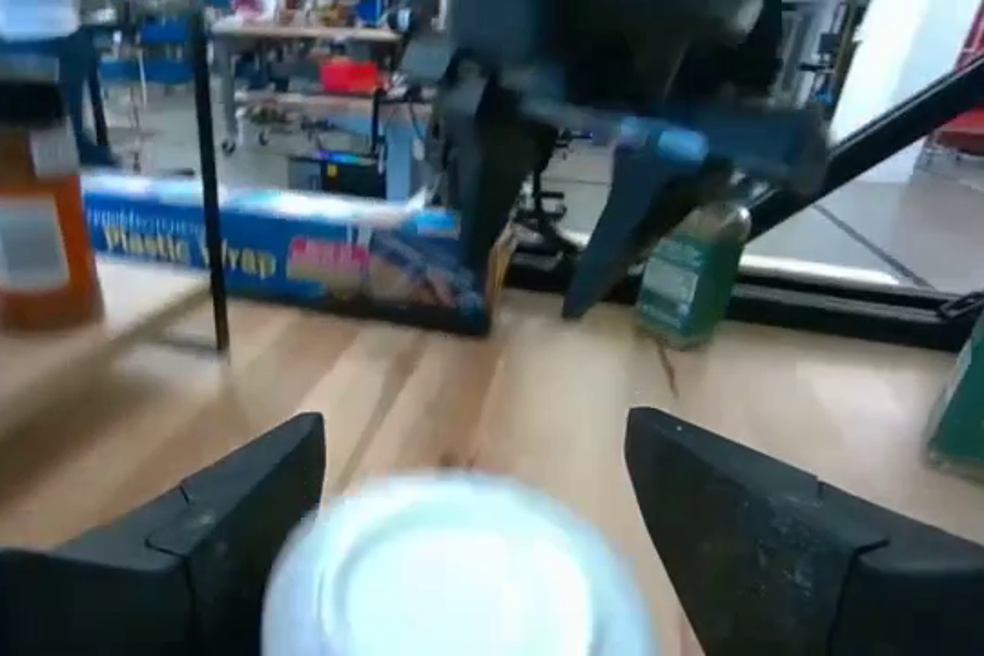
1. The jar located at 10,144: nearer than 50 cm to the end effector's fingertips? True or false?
true
